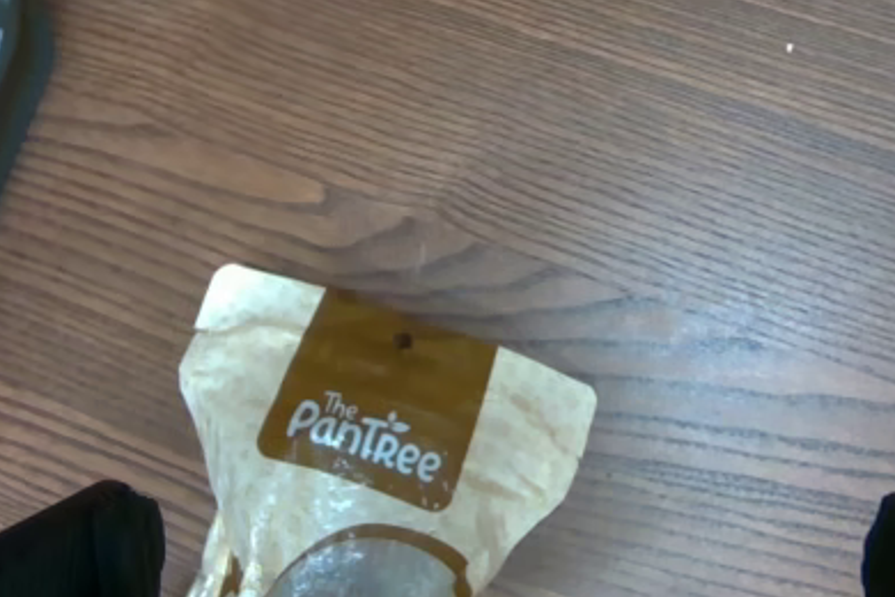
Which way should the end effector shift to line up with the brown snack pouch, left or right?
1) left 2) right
1)
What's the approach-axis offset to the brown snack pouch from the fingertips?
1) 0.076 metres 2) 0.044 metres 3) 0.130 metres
3)
